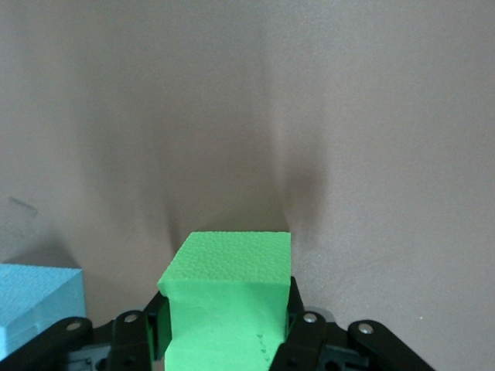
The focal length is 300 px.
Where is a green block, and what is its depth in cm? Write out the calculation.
Location: (226, 282)
Edges: (169, 301), (287, 301)
Size in the image = 287 - 169 = 118 px
Physical size ~ 5.0 cm
Depth = focal length * physical size / size in the image = 300 * 5.0 / 118 = 12.7 cm
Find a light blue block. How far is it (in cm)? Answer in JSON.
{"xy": [39, 295], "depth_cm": 16.7}
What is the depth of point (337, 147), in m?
0.168
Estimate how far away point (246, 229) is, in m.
0.182
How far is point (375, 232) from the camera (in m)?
0.176
